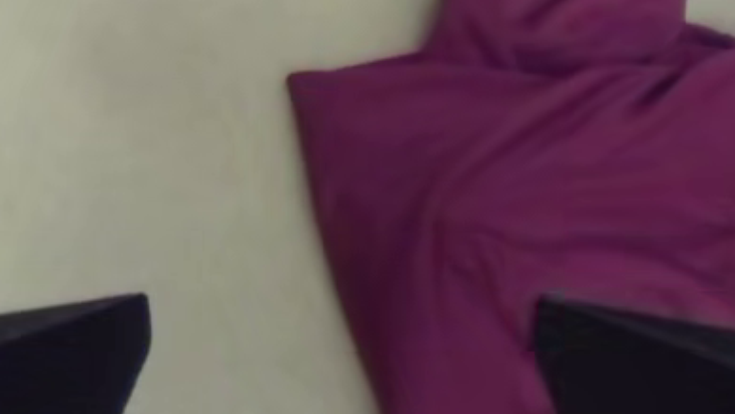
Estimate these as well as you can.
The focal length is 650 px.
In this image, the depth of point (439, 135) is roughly 28cm.
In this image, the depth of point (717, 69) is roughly 33cm.
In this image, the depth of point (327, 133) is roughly 26cm.
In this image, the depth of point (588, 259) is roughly 29cm.
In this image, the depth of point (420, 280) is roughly 26cm.
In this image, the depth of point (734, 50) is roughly 35cm.
